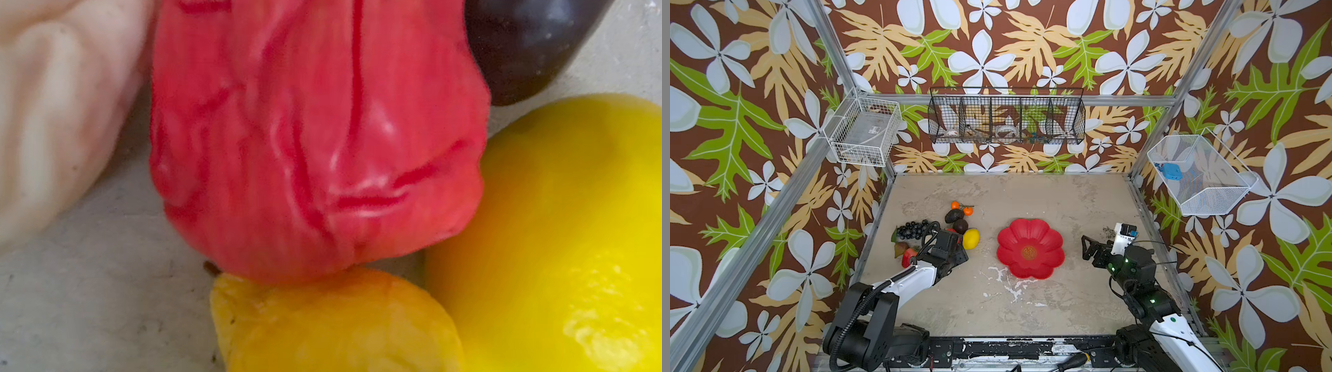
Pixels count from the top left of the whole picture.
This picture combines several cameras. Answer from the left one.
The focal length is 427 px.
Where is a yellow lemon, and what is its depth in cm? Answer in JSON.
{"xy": [603, 253], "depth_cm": 8.8}
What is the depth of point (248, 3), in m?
0.061
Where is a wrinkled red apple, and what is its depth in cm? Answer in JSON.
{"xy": [313, 68], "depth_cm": 5.9}
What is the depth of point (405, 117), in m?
0.065
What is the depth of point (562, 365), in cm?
9.3
